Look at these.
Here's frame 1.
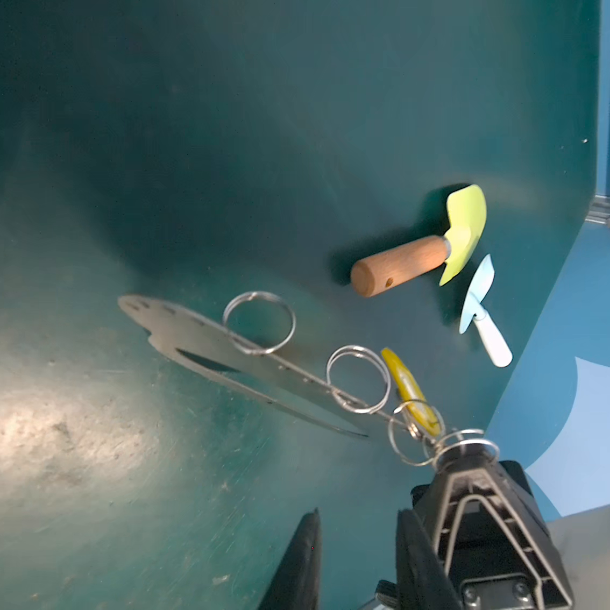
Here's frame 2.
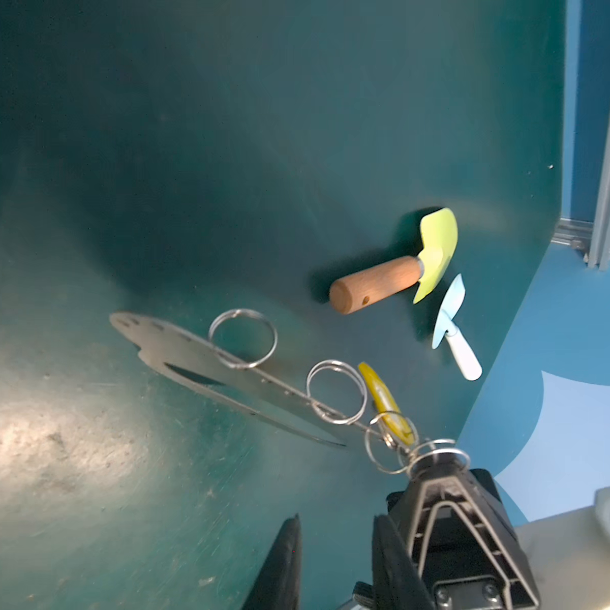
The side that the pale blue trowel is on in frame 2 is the right.
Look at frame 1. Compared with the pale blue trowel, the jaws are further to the left in the image.
